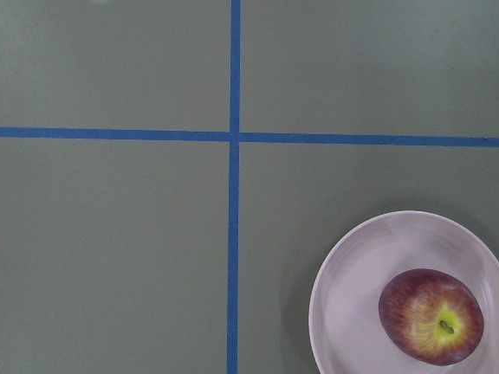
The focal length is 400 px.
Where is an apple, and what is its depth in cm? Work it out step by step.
Position in the image: (430, 313)
Endpoints: (411, 356), (450, 276)
Size in the image = √((450 − 411)² + (356 − 276)²) = 89 px
Physical size ≈ 7.4 cm
Distance = focal length × physical size / size in the image = 400 × 7.4 / 89 = 33.3 cm
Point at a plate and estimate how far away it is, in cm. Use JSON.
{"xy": [393, 243], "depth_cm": 40.1}
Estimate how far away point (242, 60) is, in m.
0.422
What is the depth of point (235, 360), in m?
0.381
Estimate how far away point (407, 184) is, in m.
0.416
